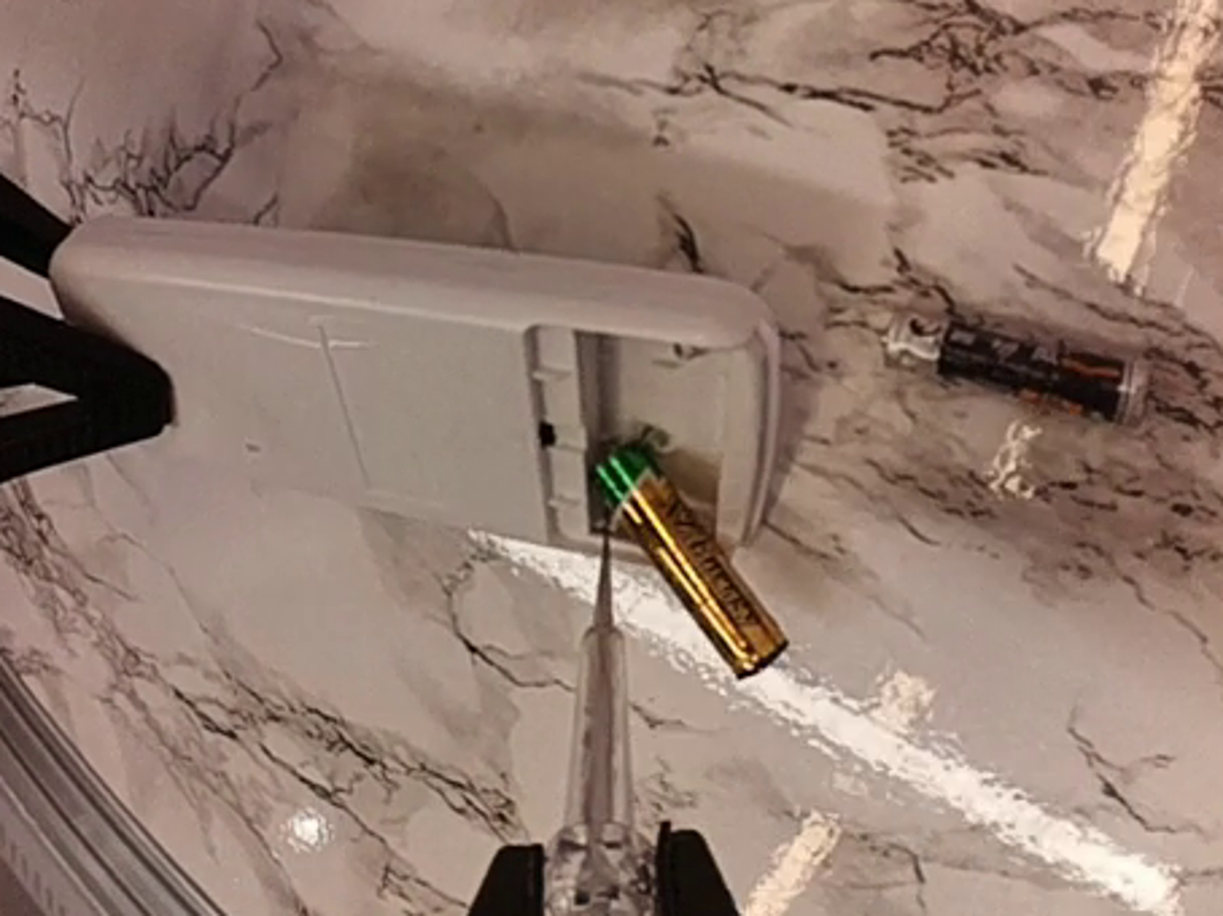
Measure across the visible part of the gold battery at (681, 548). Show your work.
Real span ≈ 4.2 cm
Opposite edges: (610, 453), (769, 664)
Span in the image = √((769 - 610)² + (664 - 453)²) = 264 px
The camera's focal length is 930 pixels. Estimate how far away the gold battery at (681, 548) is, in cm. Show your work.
Distance from the camera = focal length · real span / span in the image = 930 · 4.2 / 264 = 14.8 cm
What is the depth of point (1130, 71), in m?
0.121
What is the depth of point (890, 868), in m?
0.151
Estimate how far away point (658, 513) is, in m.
0.147
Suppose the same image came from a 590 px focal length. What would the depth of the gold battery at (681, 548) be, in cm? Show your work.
Distance from the camera = focal length · real span / span in the image = 590 · 4.2 / 264 = 9.4 cm
